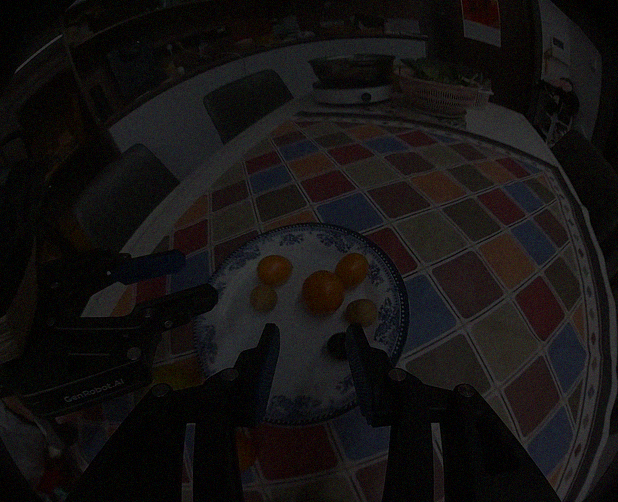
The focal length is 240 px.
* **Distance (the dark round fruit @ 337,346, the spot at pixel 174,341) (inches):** 8
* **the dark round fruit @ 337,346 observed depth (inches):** 7
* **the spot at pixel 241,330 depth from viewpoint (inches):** 9
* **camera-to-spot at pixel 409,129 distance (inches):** 17
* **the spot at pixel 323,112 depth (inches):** 22
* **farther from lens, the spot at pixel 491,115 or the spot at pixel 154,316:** spot at pixel 491,115
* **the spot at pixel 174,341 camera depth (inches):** 9
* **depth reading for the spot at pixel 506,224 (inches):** 10
